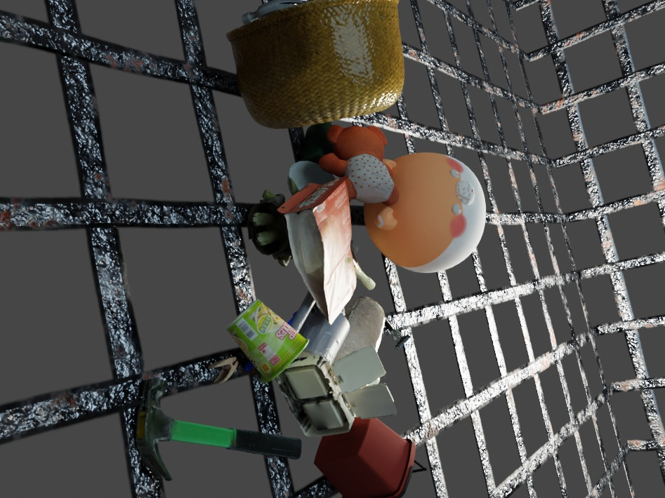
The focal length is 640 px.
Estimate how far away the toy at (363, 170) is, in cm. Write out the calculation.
Endpoints: (364, 126), (364, 203)
Physical size ≈ 15.2 cm
Apparent size = 203 - 126 = 77 px
Distance = focal length * physical size / apparent size = 640 * 15.2 / 77 = 126.3 cm
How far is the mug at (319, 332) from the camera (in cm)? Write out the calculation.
Endpoints: (343, 309), (321, 356)
Physical size ≈ 9.3 cm
Apparent size = sqrt((343 - 321)^2 + (356 - 309)^2) = 52 px
Distance = focal length * physical size / apparent size = 640 * 9.3 / 52 = 114.5 cm
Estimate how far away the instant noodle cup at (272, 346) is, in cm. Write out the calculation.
Endpoints: (239, 315), (289, 365)
Physical size ≈ 11.3 cm
Apparent size = sqrt((289 - 239)^2 + (365 - 315)^2) = 71 px
Distance = focal length * physical size / apparent size = 640 * 11.3 / 71 = 101.9 cm
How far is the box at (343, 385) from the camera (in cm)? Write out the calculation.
Endpoints: (288, 404), (384, 368)
Physical size ≈ 17.2 cm
Apparent size = sqrt((384 - 288)^2 + (404 - 368)^2) = 103 px
Distance = focal length * physical size / apparent size = 640 * 17.2 / 103 = 106.9 cm
